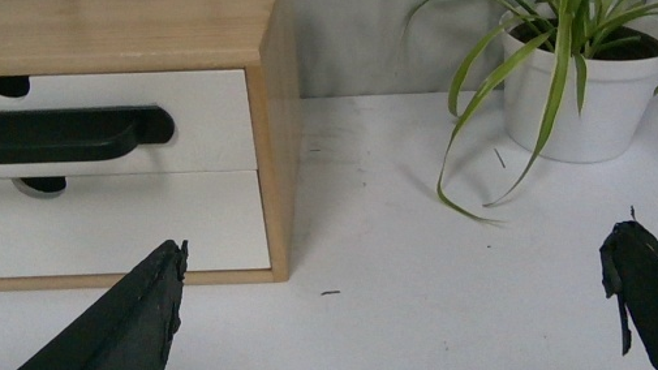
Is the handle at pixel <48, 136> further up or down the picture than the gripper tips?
up
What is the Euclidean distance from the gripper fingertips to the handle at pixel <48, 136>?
30.5 cm
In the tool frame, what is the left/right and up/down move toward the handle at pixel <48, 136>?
left by 19.3 cm, down by 10.4 cm
